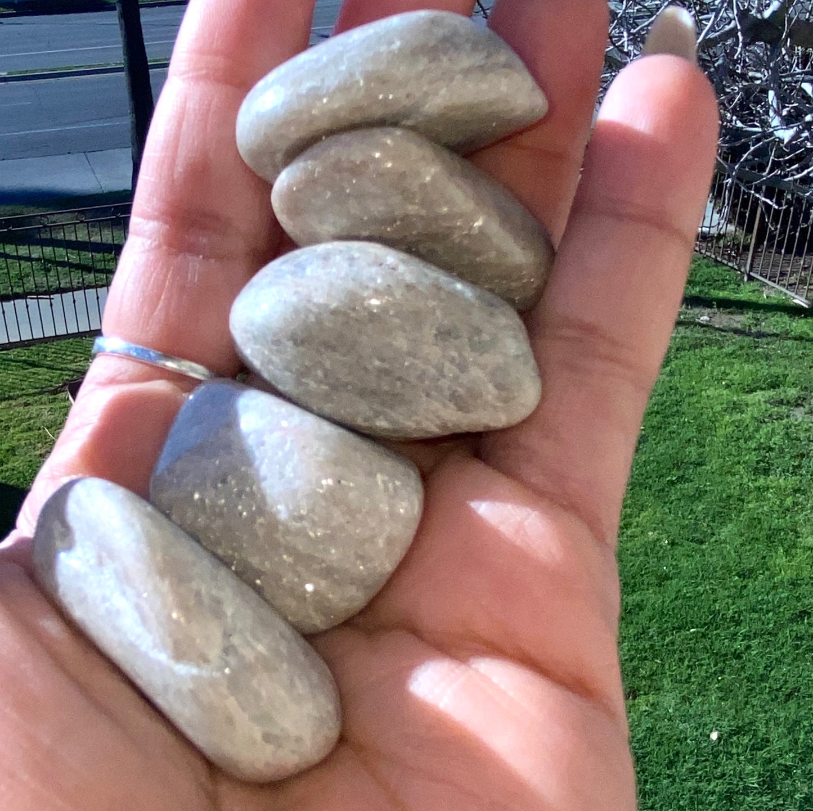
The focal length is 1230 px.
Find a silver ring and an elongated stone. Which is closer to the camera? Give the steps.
Silver ring: at (149, 357), depth ~ 17.6 cm
Elongated stone: at (385, 341), depth ~ 15.2 cm
Depths: 15.2 < 17.6
Closer: elongated stone
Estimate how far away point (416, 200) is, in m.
0.157
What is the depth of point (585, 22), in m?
0.176
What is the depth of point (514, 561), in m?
0.152
